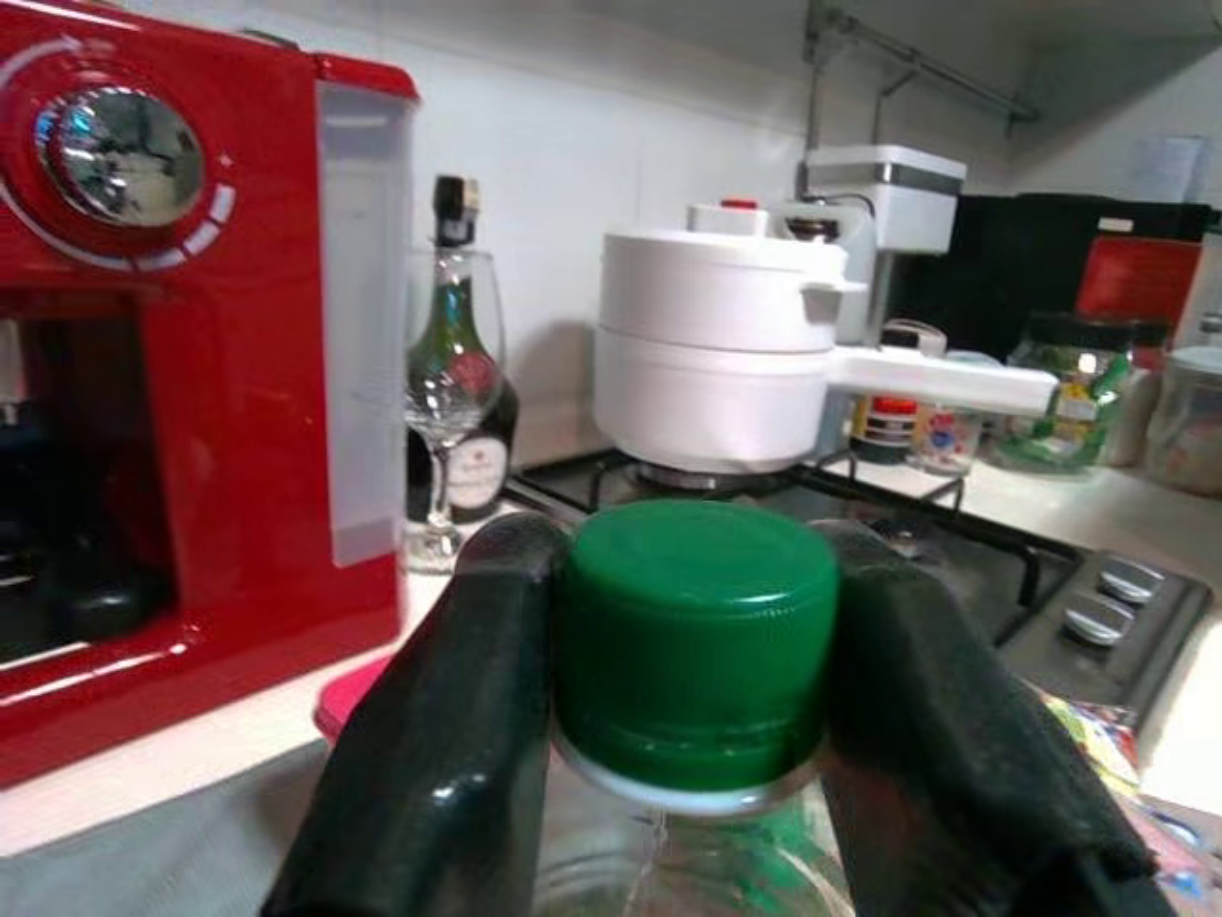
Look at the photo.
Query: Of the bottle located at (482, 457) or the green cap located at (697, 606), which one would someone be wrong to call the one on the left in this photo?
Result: the green cap
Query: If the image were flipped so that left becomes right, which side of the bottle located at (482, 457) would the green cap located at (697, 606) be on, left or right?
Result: left
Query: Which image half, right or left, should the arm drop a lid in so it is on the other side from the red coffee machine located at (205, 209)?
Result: right
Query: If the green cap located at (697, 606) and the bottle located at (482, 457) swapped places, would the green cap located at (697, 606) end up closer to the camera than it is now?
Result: no
